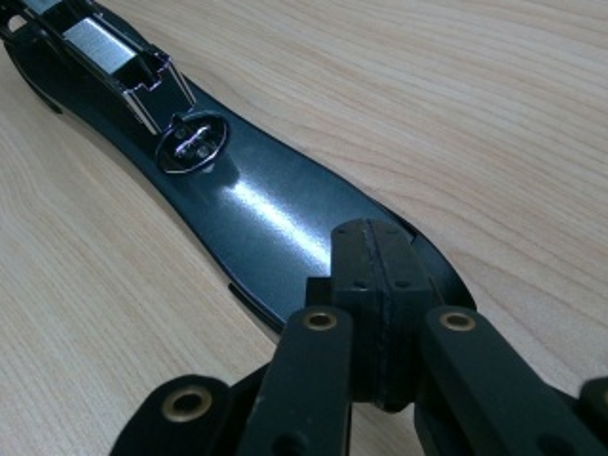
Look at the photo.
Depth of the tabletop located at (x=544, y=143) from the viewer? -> Somewhere near 13.8 centimeters.
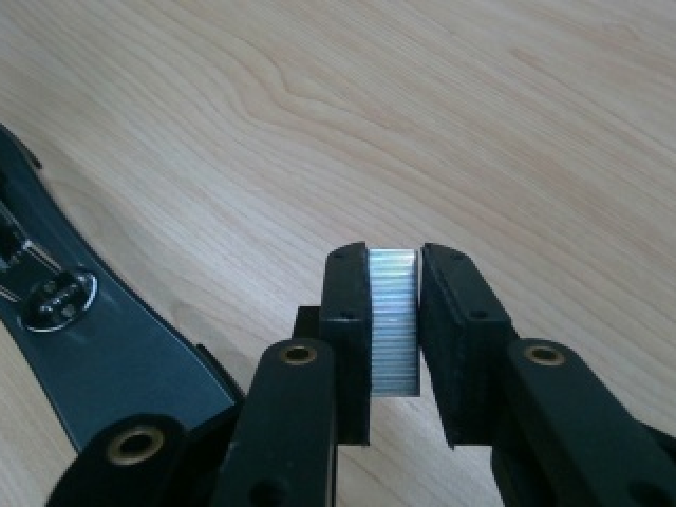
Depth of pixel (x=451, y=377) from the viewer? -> Somewhere near 7.8 centimeters.
